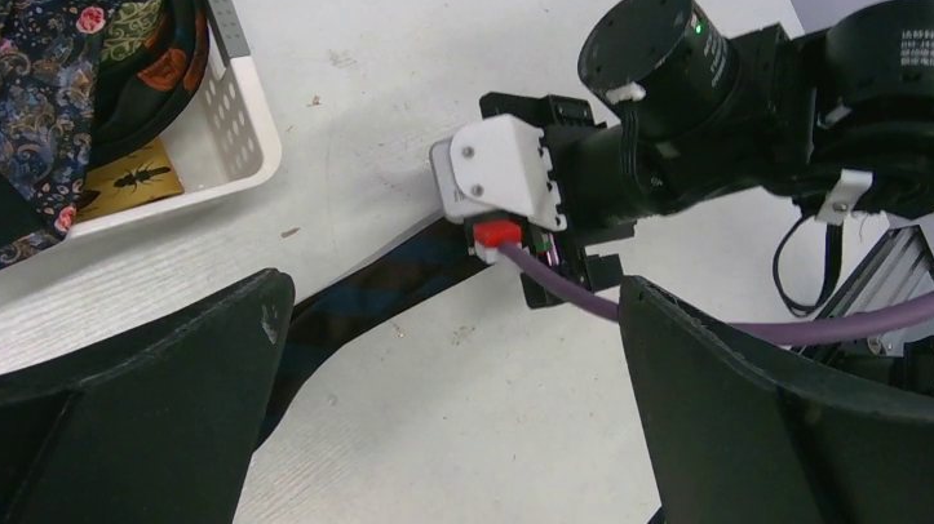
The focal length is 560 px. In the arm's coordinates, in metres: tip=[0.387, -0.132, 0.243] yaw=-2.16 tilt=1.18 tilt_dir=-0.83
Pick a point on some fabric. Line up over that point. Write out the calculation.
Fabric: at (426, 265)
Going straight down, the gripper lands at: (278, 321)
Offset right in the image ≈ 0.097 m
Offset up in the image ≈ 0.042 m
Image right, in the arm's axes = (cos(yaw), sin(yaw)) = (cos(-2.16), sin(-2.16)) = (-0.556, -0.831)
Image up, in the arm's axes = (-sin(yaw), cos(yaw)) = (0.831, -0.556)
Move = offset right * image right + offset up * image up = 0.097 * (-0.556, -0.831) + 0.042 * (0.831, -0.556) = (-0.019, -0.104) m
New position = tip + move = (0.387, -0.132) + (-0.019, -0.104) = (0.368, -0.236) m
Length of the move = sqrt((-0.019)^2 + (-0.104)^2) = 0.106 m
Lined up before moving (within 0.02 m)? 0.106 >= 0.02, so no
